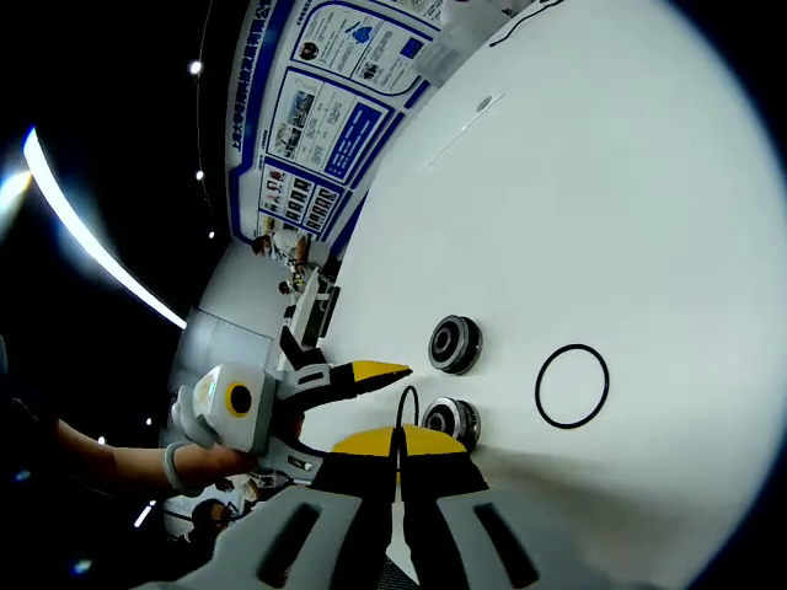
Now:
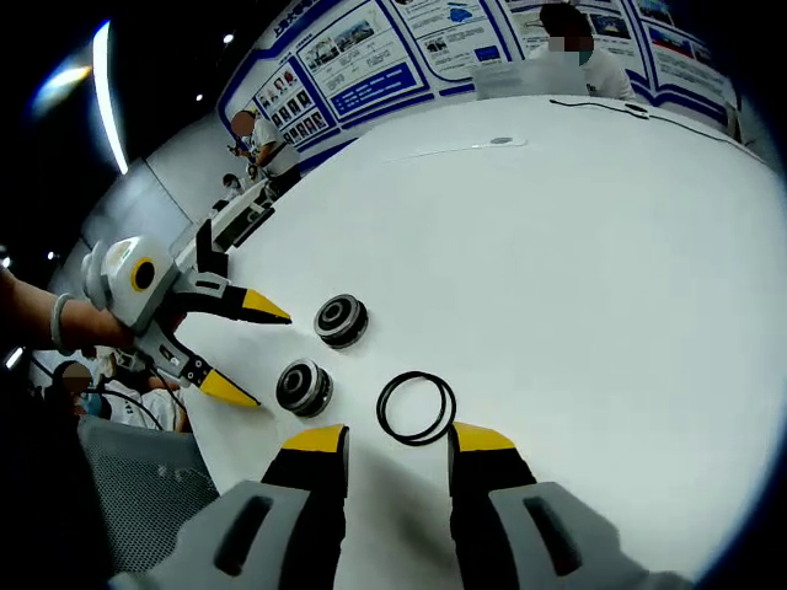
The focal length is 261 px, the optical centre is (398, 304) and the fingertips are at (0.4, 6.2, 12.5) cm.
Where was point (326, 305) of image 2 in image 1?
[433, 337]
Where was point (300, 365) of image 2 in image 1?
[436, 407]
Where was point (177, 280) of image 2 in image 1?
[279, 388]
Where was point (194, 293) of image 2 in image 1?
[301, 391]
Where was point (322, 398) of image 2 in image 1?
[473, 428]
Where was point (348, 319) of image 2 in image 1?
[461, 339]
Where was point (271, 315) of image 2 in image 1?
[388, 374]
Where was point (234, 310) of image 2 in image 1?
[349, 388]
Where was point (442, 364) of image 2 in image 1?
[576, 332]
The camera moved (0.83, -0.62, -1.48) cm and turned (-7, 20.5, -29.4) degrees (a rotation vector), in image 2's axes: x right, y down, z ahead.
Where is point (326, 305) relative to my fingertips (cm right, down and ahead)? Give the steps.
Same point in image 1: (433, 337)
Lens distortion: small
With the camera's turn undone = (433, 337) rotated by (7, -20.5, 29.4) degrees = (329, 296)
Parallax in y = 296 − 305 = -9 px, too small to triangulate
Estimated depth ≈ 21.1 cm
Right of the camera = (x − centre x) × depth / focal length = (326 − 398) × 21.1 / 261 = -5.8 cm
Down from the camera = (y − centre y) × depth / focal length = (305 − 304) × 21.1 / 261 = 0.1 cm
From the fingertips = (right, down, depth) − fingertips = (-5.8, 0.1, 21.1) − (0.4, 6.2, 12.5) = (-6.2, -6.1, 8.6) cm
Between the fingers? no
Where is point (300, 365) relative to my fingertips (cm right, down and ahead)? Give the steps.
Same point in image 1: (436, 407)
Lens distortion: small
With the camera's turn undone = (436, 407) rotated by (7, -20.5, 29.4) degrees = (297, 358)
Parallax in y = 358 − 365 = -7 px, too small to triangulate
Estimated depth ≈ 17.7 cm
Right of the camera ≈ -7.1 cm
Down from the camera ≈ 4.5 cm
From the fingertips = (right, down, depth) − fingertips = (-7.1, 4.5, 17.7) − (0.4, 6.2, 12.5) = (-7.5, -1.7, 5.2) cm
Between the fingers? no
